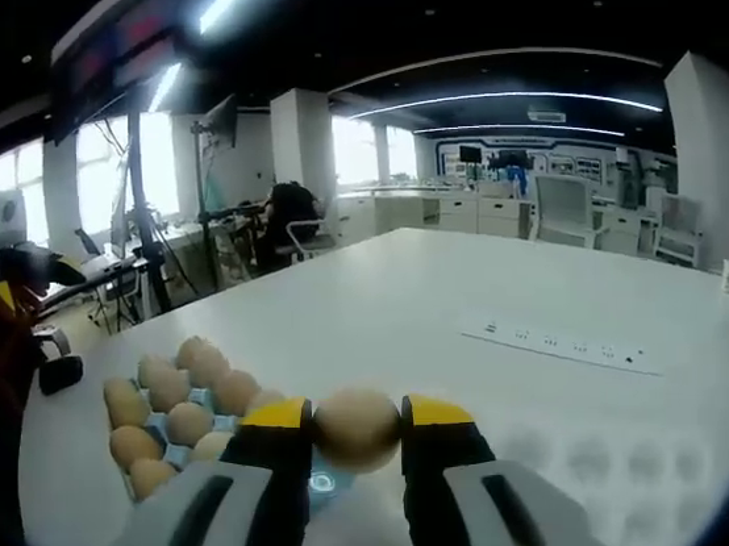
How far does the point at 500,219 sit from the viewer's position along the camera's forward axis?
220.0 centimetres

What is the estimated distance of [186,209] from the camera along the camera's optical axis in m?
3.636

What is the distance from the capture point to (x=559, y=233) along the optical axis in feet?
4.827

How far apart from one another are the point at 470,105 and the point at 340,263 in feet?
19.051

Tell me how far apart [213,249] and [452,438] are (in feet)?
6.626

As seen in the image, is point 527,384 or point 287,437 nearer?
point 287,437

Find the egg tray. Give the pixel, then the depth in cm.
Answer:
(203,397), 18.5 cm

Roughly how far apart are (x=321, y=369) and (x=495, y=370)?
0.608ft

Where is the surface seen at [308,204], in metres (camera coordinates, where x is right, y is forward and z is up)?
(-0.420, 2.018, 0.516)

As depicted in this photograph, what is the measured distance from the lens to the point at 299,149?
380.4cm

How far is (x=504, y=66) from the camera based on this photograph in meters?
2.787

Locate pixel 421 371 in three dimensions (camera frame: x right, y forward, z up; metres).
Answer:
(0.059, 0.270, -0.102)

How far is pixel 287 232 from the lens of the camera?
1910 millimetres

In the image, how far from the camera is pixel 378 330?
1.170 ft

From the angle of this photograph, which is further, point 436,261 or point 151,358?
point 436,261

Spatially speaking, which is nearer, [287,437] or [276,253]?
[287,437]

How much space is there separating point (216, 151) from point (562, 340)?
5.995 feet

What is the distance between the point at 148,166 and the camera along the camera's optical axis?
2989 millimetres
